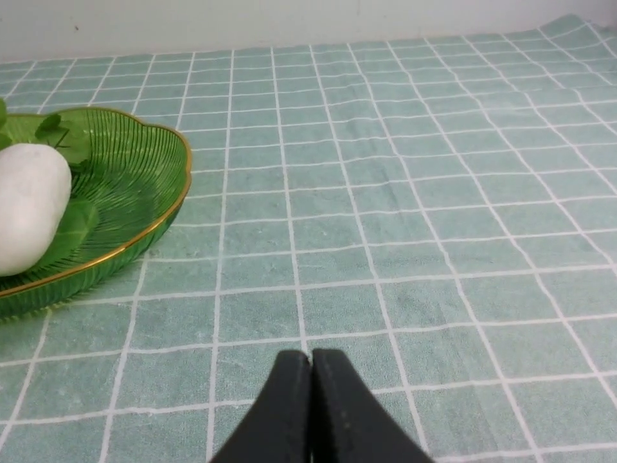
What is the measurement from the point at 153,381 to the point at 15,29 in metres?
0.602

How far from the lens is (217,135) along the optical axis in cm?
54.0

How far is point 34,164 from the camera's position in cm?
39.1

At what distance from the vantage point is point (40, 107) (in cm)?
60.5

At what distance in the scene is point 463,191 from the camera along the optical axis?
1.447ft

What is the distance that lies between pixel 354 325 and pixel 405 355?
3.4cm

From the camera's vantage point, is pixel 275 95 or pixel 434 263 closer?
pixel 434 263

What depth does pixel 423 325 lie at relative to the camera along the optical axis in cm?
32.5

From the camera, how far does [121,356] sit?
31.1 centimetres

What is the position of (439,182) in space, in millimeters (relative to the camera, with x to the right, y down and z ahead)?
(101, -37, 452)

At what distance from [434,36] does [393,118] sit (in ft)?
0.833

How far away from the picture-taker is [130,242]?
13.24 inches

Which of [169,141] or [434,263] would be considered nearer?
[434,263]

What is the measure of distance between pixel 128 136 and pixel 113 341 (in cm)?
21.7

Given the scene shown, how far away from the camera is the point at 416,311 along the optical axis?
0.334 m

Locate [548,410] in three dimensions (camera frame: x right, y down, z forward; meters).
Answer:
(0.113, 0.085, 0.278)

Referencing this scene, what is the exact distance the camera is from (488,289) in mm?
349

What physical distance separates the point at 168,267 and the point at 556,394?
0.774 feet

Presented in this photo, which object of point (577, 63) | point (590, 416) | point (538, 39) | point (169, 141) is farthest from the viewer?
point (538, 39)

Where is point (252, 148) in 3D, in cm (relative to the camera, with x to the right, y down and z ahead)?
(-5.0, -7.4, 51.6)

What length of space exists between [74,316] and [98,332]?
0.88 inches

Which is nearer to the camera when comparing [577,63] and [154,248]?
[154,248]

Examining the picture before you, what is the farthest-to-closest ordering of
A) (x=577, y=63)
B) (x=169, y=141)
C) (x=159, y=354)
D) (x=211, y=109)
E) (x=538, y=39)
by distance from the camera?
1. (x=538, y=39)
2. (x=577, y=63)
3. (x=211, y=109)
4. (x=169, y=141)
5. (x=159, y=354)
